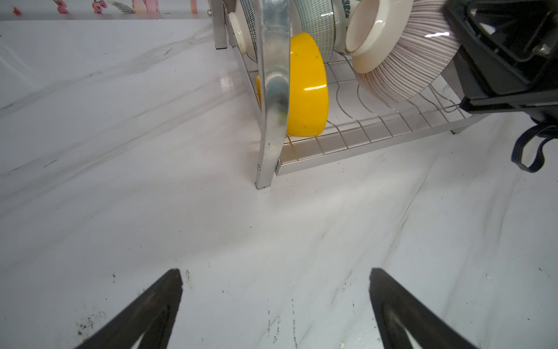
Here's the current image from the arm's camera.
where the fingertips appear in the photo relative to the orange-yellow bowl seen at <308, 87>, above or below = below
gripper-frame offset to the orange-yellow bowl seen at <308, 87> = right 34 mm, up 68 mm and forward 144 mm
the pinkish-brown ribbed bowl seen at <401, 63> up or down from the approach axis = up
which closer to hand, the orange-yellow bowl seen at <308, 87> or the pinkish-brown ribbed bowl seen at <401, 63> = orange-yellow bowl
